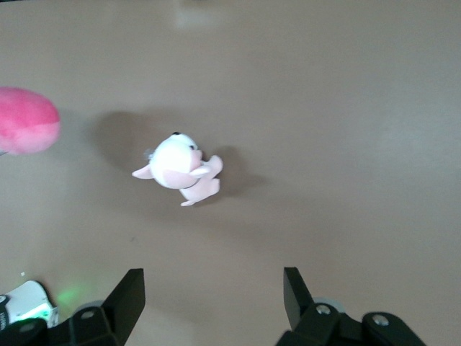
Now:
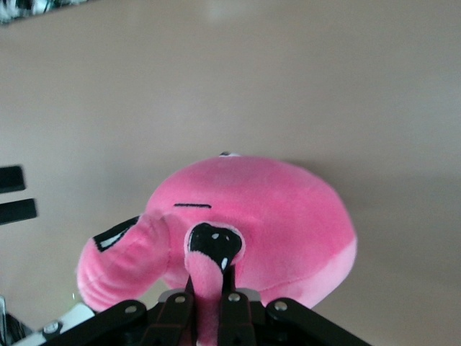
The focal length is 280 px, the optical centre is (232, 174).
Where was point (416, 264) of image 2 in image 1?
[322, 231]
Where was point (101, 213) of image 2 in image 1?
[62, 191]
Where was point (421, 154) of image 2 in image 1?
[328, 145]
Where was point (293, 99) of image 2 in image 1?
[238, 97]
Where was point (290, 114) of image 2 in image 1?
[235, 109]
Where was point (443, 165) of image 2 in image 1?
[342, 154]
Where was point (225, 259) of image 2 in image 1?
moved
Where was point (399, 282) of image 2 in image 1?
[309, 246]
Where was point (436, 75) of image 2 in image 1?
[339, 87]
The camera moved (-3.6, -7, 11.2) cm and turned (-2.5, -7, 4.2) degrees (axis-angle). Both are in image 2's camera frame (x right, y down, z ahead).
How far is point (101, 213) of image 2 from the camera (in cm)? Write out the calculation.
Same point in image 1: (62, 191)
Lens distortion: small
Without the rotation = (62, 191) rotated by (2.5, 7, -4.2) degrees = (107, 188)
Parallax in y = 188 − 213 = -25 px
Pixels from centre = 188 − 174 = 14 px
Depth = (focal length × move down − pixels from centre × move ahead) / parallax = (280 × (-7) − 14 × 11.2) / (-25) = (-1960 − 156.8) / (-25) = -2116.8 / (-25) = 84.7 cm
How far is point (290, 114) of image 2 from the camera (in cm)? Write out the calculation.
Same point in image 1: (235, 109)
Lens distortion: small
Without the rotation = (235, 109) rotated by (2.5, 7, -4.2) degrees = (264, 94)
Parallax in x = 264 − 290 = -26 px
Pixels from centre = 264 − 232 = 32 px
Depth = (focal length × move right − pixels from centre × move ahead) / parallax = (280 × (-3.6) − 32 × 11.2) / (-26) = (-1008 − 358.4) / (-26) = -1366.4 / (-26) = 52.6 cm
